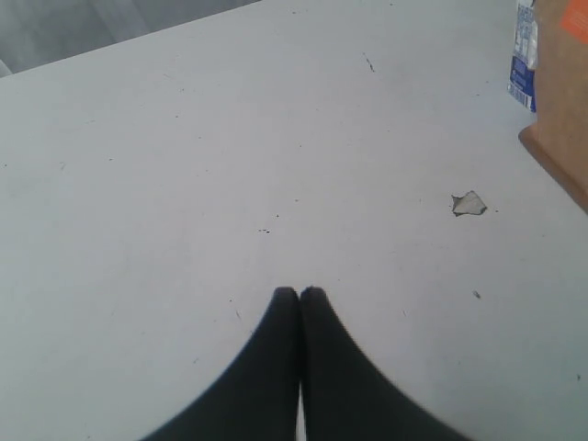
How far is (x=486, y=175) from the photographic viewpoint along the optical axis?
0.308 metres

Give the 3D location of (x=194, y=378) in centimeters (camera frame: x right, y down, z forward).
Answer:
(-5.3, 9.7, 24.7)

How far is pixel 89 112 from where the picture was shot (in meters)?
0.505

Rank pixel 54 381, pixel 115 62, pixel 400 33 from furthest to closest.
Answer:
pixel 115 62, pixel 400 33, pixel 54 381

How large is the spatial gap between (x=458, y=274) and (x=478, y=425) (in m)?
0.082

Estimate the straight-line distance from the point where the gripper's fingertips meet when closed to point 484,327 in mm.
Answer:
151

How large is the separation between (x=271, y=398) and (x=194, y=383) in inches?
7.66

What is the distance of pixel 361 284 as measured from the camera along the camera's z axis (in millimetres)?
266

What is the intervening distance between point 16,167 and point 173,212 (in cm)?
21.3

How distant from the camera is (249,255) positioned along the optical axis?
11.88 inches

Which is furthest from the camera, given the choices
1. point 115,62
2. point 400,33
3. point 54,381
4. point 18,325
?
point 115,62

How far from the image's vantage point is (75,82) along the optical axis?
1.885 ft

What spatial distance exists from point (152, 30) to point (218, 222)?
0.423 m

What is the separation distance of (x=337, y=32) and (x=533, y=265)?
357 millimetres

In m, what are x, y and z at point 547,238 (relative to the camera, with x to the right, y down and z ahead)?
(0.146, 0.022, 0.262)

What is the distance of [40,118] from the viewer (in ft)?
1.713

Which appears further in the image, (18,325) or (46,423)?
(18,325)

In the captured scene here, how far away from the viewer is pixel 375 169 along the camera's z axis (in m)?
0.336

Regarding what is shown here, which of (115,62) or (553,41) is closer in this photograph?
(553,41)

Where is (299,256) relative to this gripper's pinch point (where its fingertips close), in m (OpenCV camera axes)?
(0.003, 0.005, 0.172)

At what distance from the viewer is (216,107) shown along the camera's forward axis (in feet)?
1.487

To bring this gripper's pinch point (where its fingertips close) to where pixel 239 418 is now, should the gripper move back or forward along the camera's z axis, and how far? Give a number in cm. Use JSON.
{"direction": "back", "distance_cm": 5.6}

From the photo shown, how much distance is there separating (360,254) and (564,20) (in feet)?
0.551

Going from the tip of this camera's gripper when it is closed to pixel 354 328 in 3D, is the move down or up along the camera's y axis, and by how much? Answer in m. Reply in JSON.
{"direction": "down", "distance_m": 0.038}

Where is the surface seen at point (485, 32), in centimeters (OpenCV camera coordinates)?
(18.6, -16.2, 44.1)

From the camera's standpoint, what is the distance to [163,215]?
1.155 ft
